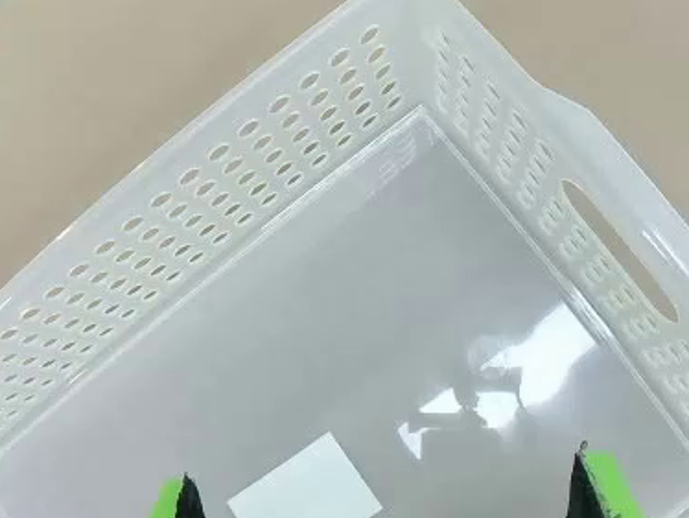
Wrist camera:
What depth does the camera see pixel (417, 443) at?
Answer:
Roughly 23.7 cm.
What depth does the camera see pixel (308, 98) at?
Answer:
Roughly 20.7 cm.
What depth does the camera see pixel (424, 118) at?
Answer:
Roughly 25.6 cm.
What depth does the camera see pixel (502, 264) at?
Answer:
Roughly 24.2 cm.
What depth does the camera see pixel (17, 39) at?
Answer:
Roughly 30.1 cm.
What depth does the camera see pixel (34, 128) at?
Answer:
Roughly 28.9 cm.
